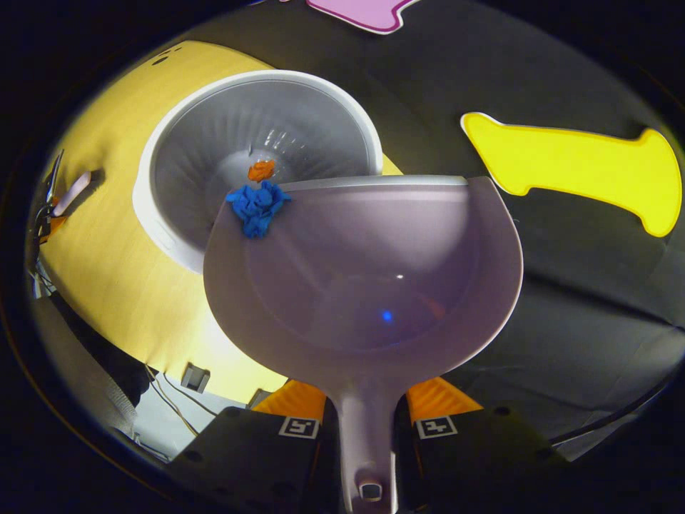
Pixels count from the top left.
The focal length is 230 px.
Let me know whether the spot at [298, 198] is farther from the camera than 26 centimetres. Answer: nope
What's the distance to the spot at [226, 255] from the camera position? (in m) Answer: ~0.150 metres
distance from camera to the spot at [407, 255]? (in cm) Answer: ~16.5 centimetres
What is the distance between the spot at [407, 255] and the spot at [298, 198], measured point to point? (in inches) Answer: ~3.8 inches
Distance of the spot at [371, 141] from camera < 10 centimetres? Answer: nope
